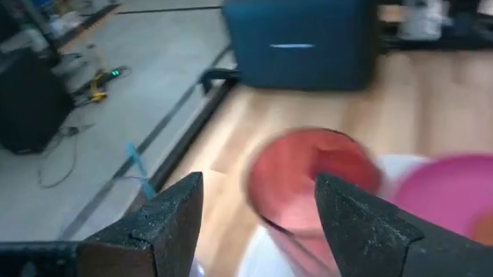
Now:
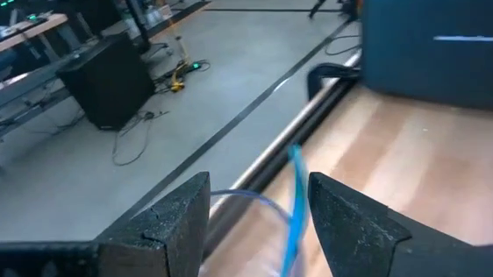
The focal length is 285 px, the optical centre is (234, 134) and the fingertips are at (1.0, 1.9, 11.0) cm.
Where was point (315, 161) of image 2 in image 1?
[208, 147]
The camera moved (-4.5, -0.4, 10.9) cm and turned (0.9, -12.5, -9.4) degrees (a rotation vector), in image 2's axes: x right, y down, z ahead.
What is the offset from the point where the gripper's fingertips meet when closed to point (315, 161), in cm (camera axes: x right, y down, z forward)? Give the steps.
In image 1: (208, 147)
Lens distortion: small
With the camera's turn undone = (208, 147) rotated by (-0.9, 12.5, 9.4) degrees = (268, 152)
Disparity in x = 268 - 315 = -47 px
Pixels from centre = 268 - 234 = 34 px
Depth = (focal length · move right - pixels from centre · move ahead) / disparity = (285 · (-4.5) - 34 · 10.9) / (-47) = (-1282.5 - 370.6) / (-47) = -1653.1 / (-47) = 35.2 cm
Right of the camera = (x - centre x) · depth / focal length = (315 - 234) · 35.2 / 285 = 10.0 cm
Down from the camera = (y - centre y) · depth / focal length = (161 - 134) · 35.2 / 285 = 3.3 cm
Offset = (right, down, depth) - fingertips = (10.0, 3.3, 35.2) - (1.0, 1.9, 11.0) = (9.0, 1.4, 24.2) cm
Between the fingers? no
